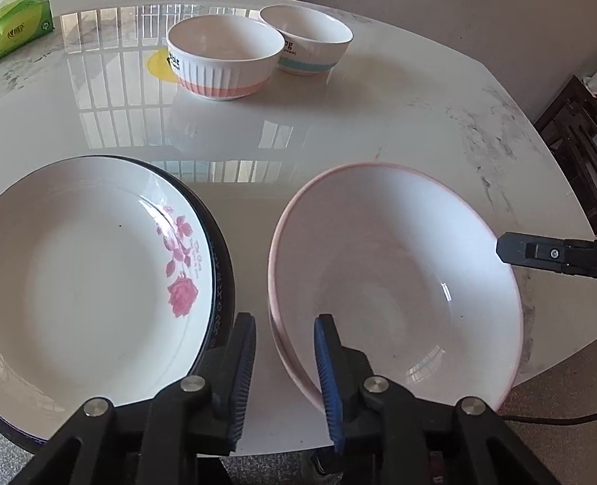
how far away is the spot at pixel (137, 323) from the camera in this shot Roughly 0.160 m.
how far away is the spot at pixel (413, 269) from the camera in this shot Roughly 0.203 m.
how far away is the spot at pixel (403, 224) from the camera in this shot Roughly 0.196 m.
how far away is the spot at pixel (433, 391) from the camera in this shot Roughly 0.163 m.
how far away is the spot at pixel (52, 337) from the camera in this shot Roughly 0.141 m.
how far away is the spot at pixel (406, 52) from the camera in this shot Roughly 0.498 m.
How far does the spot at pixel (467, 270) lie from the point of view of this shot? Roughly 0.185 m.
